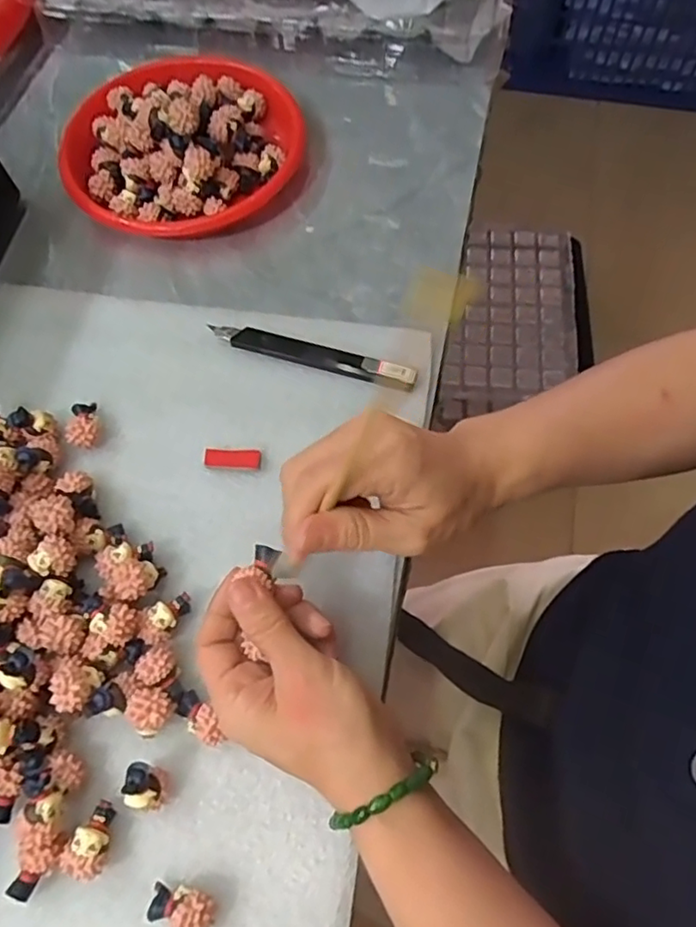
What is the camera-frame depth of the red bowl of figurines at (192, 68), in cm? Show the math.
Edges: (59, 144), (307, 144)
Actual span across the line of sight ≈ 18.5 cm
Span in the image = 307 - 59 = 248 px
Focal length ≈ 610 px
Distance = focal length · actual span / span in the image = 610 · 18.5 / 248 = 45.5 cm
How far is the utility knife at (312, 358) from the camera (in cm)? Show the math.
Edges: (210, 330), (416, 381)
Actual span across the line of sight ≈ 13.7 cm
Span in the image = √((416 - 210)² + (381 - 330)²) = 212 px
Distance = focal length · actual span / span in the image = 610 · 13.7 / 212 = 39.4 cm
